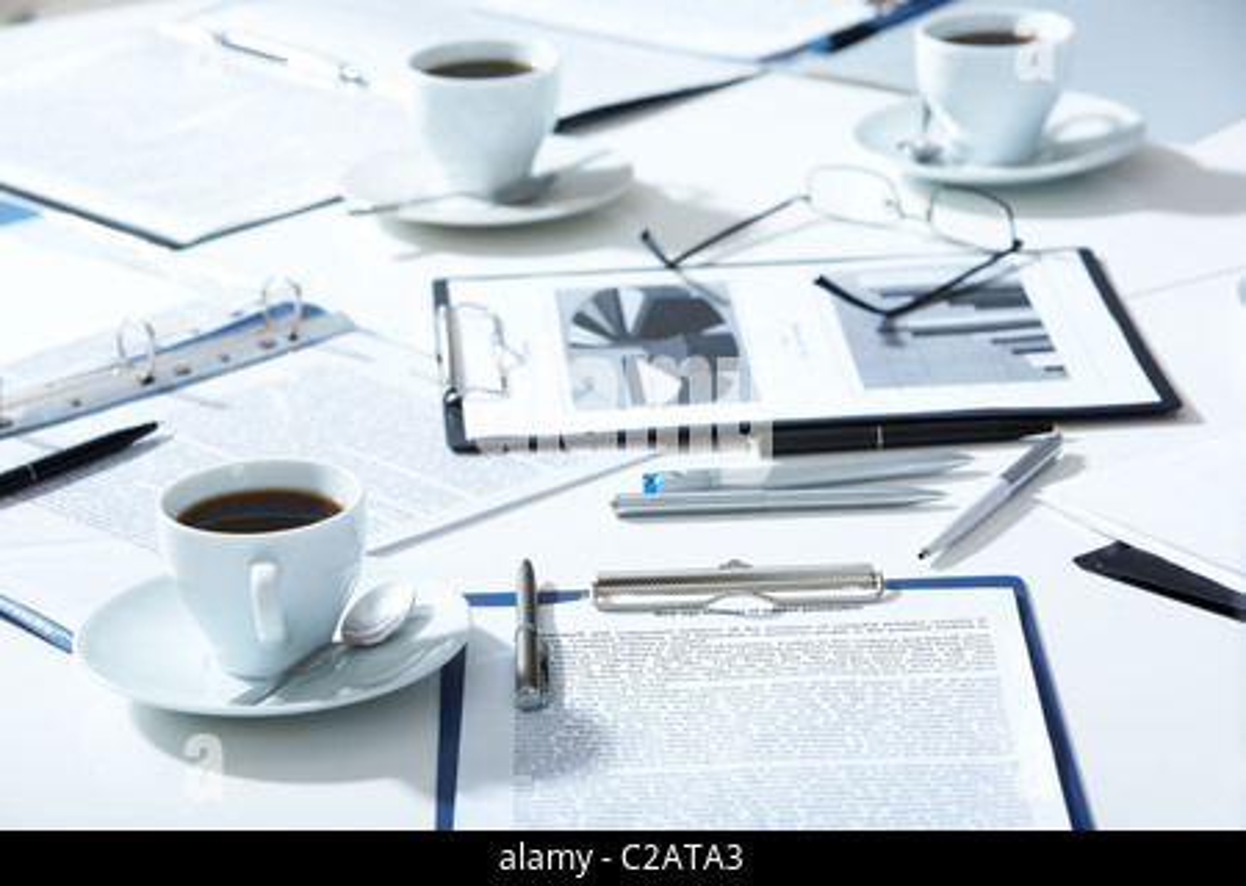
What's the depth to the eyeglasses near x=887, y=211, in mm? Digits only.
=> 1383
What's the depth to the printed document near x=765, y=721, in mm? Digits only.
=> 931
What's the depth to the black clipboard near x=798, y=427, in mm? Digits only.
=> 1132
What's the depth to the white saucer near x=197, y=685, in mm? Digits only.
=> 938
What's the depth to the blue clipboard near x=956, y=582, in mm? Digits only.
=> 1007
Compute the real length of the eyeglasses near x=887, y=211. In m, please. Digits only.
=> 0.198
